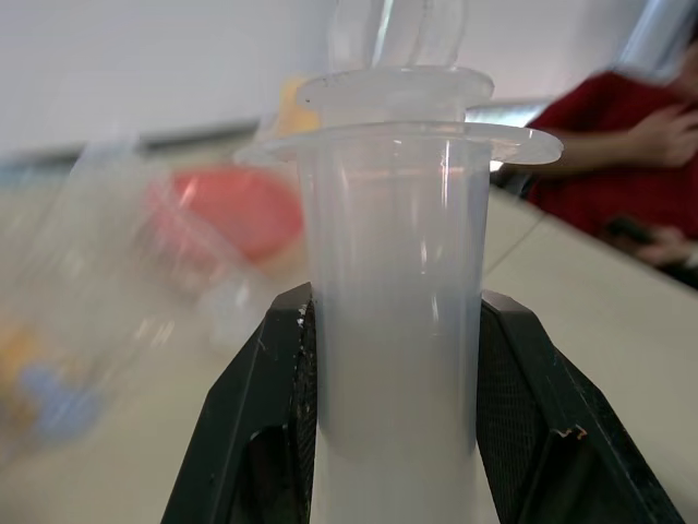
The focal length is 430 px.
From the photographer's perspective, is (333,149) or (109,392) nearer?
(333,149)

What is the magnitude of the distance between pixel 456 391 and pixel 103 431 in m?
0.244

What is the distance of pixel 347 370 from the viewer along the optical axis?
83 mm

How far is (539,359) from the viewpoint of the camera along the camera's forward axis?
67 mm

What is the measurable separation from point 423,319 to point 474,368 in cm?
1.6

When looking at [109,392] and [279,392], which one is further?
[109,392]

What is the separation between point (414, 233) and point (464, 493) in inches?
2.23

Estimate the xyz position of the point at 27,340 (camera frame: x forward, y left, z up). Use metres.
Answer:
(0.246, 0.187, -0.044)

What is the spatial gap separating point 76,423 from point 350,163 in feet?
0.796

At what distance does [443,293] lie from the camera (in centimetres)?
7.8

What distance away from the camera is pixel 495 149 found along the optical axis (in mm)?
83

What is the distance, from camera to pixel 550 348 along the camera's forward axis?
0.069 m

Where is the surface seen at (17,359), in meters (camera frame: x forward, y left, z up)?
(0.235, 0.185, -0.053)

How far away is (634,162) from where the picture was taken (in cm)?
86.0

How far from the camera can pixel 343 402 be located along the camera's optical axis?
0.085m

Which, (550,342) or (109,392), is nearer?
(550,342)

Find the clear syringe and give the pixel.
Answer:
(393, 329)

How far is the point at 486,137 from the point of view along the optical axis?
7.6cm
